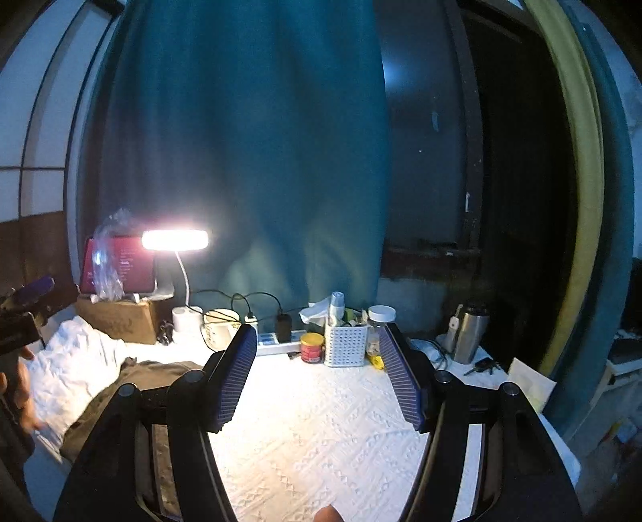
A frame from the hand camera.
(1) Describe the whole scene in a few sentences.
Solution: A wide-angle view shows a white-covered table lit by a small lamp, with a white basket, jars, cables and a cardboard box along its back edge. Crumpled white and brownish cloth lies on the left, and a metallic flask stands on the right. Behind the table hangs a large blue-green curtain beside a dark window or doorway, and two black gripper jaws reach in from the bottom.
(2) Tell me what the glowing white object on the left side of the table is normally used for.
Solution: It is a lamp, normally used to light up a desk or table.
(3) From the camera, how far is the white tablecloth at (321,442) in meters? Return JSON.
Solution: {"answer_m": 0.346}
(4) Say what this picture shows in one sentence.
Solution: A black two-jawed gripper is held over a table with a white textured cover, with a lit lamp and small household items along the back in front of a blue-green curtain.
